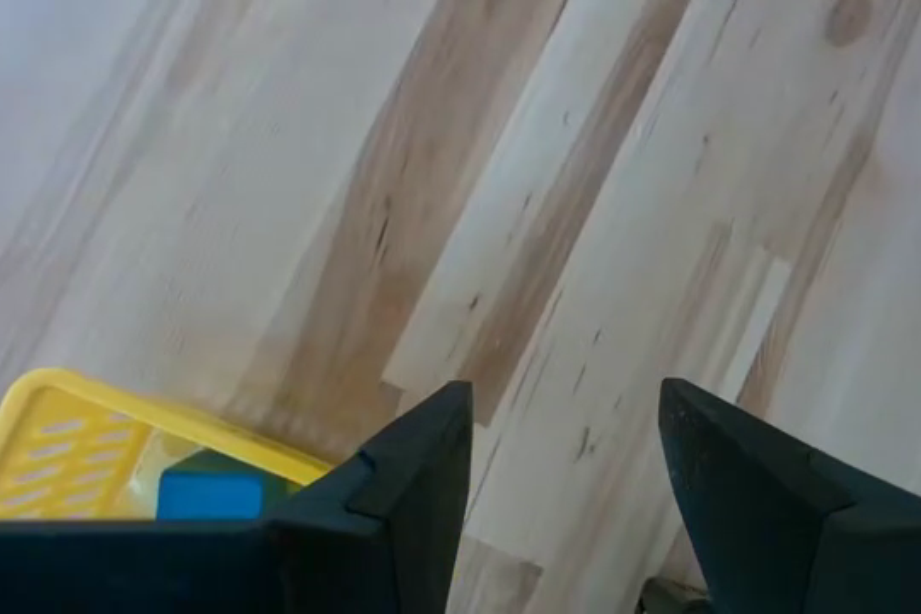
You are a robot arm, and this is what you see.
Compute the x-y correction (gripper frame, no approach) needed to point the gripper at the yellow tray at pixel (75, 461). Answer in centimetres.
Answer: Left 14.4 centimetres; down 4.3 centimetres.
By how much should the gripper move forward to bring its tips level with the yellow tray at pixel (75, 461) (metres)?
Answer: 0.041 metres.
